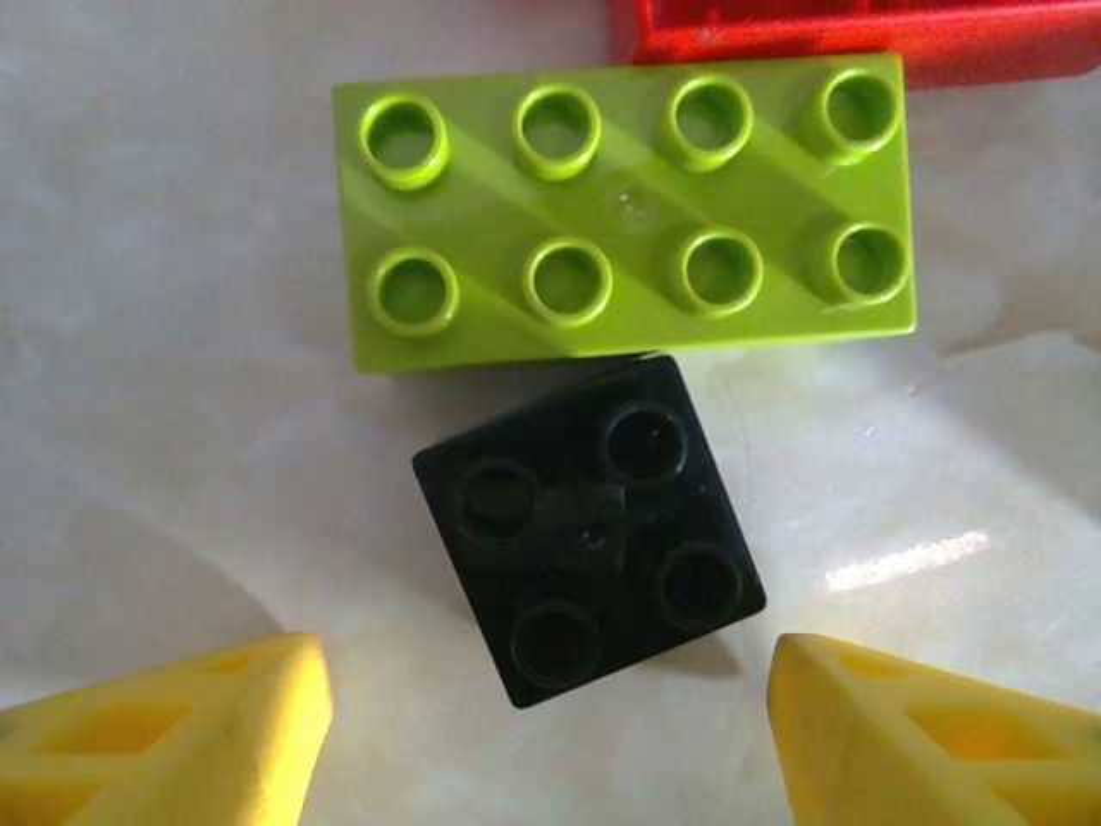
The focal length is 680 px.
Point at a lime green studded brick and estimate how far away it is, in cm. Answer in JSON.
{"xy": [656, 207], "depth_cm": 7.3}
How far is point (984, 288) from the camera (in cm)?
9.6
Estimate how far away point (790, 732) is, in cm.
8.6
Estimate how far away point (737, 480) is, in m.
0.095
